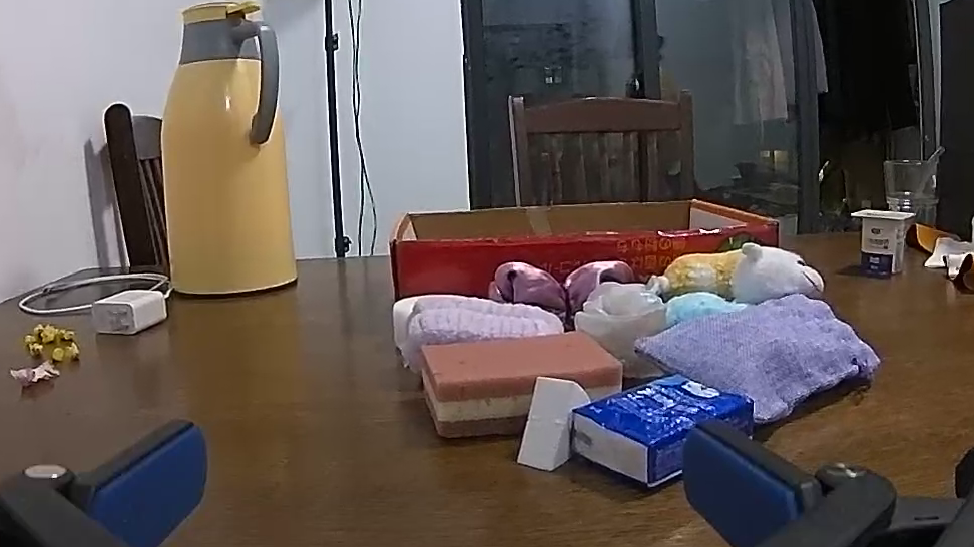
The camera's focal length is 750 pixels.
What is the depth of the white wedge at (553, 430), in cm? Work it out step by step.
Physical size ~ 4.4 cm
Endpoints: (544, 470), (566, 380)
Size in the image = sqrt((566 - 544)**2 + (470 - 380)**2) = 93 px
Distance = focal length * physical size / size in the image = 750 * 4.4 / 93 = 35.5 cm
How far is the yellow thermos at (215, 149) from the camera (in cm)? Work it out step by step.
Physical size ~ 13.3 cm
Endpoints: (163, 154), (285, 143)
Size in the image = sqrt((285 - 163)**2 + (154 - 143)**2) = 122 px
Distance = focal length * physical size / size in the image = 750 * 13.3 / 122 = 81.8 cm
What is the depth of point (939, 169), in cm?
85.5
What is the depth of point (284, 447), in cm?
37.7
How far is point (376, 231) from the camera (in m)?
2.287
